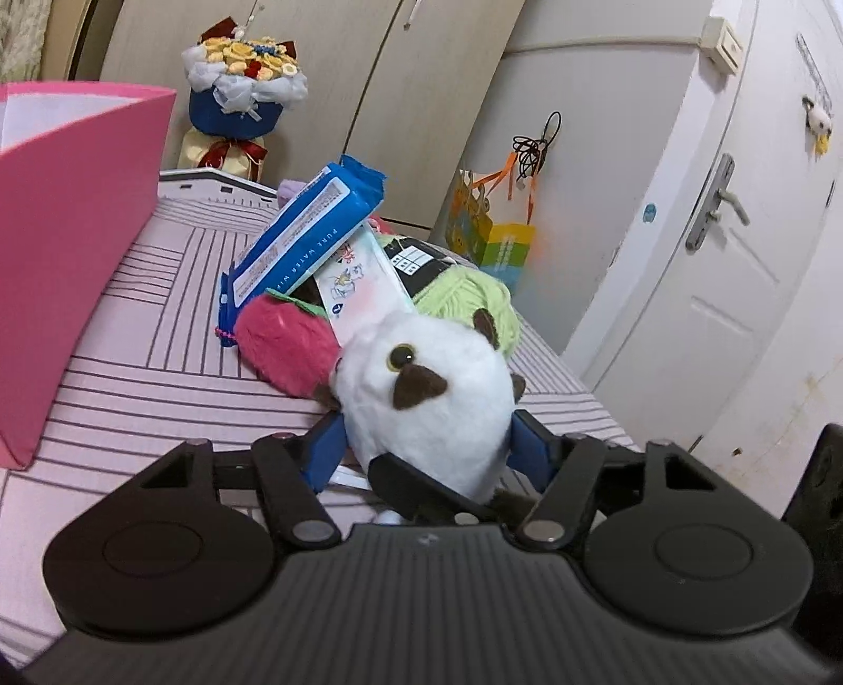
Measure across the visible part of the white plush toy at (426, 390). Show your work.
Actual span: about 6.7 cm
Edges: (337, 365), (511, 414)
Span in pixels = sqrt((511 - 337)^2 + (414 - 365)^2) = 181 px
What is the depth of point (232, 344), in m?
0.197
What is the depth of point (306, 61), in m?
0.769
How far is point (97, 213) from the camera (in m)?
0.137
